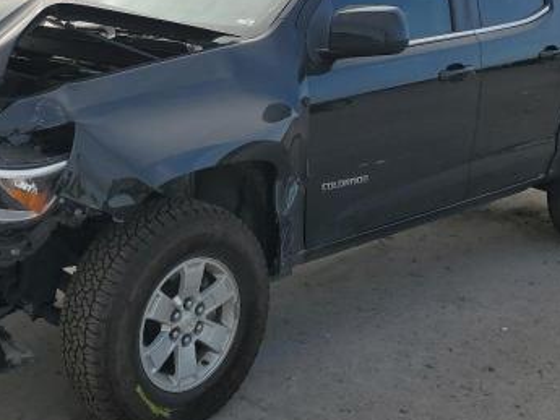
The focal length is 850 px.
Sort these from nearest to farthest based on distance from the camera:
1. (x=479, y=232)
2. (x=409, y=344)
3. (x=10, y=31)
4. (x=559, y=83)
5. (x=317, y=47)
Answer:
1. (x=10, y=31)
2. (x=317, y=47)
3. (x=409, y=344)
4. (x=559, y=83)
5. (x=479, y=232)

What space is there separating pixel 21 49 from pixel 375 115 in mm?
1565

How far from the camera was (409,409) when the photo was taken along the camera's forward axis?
352cm

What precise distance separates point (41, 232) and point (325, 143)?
1355 mm

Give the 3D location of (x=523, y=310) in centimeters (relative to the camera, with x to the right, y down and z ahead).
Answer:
(127, 52, 460)

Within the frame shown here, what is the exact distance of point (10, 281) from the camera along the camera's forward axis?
2.95m

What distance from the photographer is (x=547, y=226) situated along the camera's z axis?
613cm

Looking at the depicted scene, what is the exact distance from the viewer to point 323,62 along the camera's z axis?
138 inches

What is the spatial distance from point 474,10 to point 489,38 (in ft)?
0.53

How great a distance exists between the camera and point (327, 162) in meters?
3.62

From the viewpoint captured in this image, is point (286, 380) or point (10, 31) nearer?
point (10, 31)

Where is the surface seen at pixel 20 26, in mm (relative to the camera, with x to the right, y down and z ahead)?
(-858, -606, 2706)

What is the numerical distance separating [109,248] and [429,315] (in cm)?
216

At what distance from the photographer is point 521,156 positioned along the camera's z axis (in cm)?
485

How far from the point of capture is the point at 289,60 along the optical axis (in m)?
3.39

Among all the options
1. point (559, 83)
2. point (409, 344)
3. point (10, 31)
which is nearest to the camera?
point (10, 31)

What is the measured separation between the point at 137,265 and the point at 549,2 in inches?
127

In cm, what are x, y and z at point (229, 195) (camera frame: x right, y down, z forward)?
(-21, -6, 351)

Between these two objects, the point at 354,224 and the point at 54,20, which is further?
the point at 354,224

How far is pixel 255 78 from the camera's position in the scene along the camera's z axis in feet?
10.7

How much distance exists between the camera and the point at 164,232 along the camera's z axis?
2902 mm

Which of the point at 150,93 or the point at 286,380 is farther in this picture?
the point at 286,380

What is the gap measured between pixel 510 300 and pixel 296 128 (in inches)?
76.3
